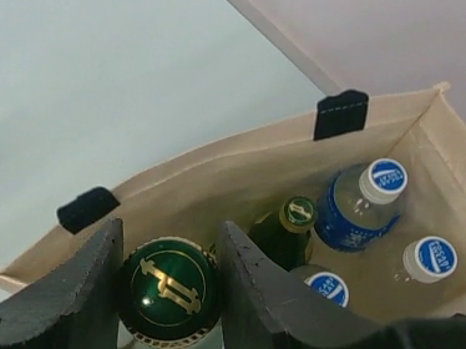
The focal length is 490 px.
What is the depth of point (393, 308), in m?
0.38
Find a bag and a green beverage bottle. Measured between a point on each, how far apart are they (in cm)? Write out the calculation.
Bag: at (239, 176), depth ≈ 38.7 cm
Green beverage bottle: at (167, 282), depth ≈ 12.0 cm
Gap in the image plane ≈ 5.8 cm
Depth gap = 38.7 - 12.0 = 26.7 cm
Distance = √(gap in the image plane² + depth gap²) = √(5.8² + 26.7²) = 27.3 cm
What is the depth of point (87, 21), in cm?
69.3
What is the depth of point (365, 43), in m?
0.55
